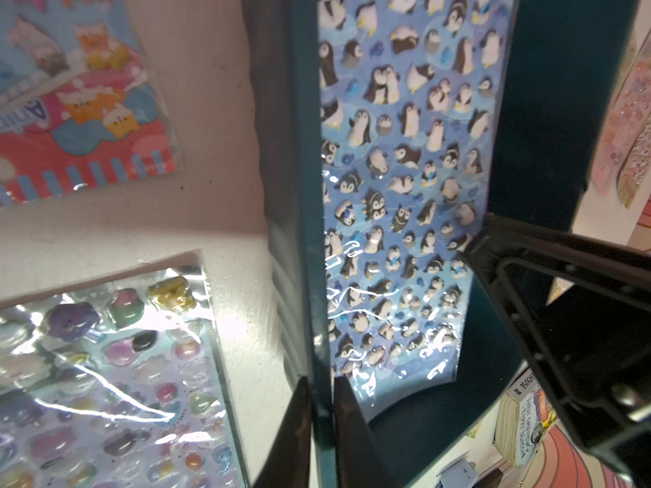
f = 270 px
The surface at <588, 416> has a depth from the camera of 109mm.
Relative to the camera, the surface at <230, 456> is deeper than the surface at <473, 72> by 47mm.
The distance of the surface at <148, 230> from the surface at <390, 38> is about 114mm.
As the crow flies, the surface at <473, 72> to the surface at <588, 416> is 138mm.
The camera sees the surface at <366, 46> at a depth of 96mm.
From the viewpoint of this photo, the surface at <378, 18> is 94mm away.
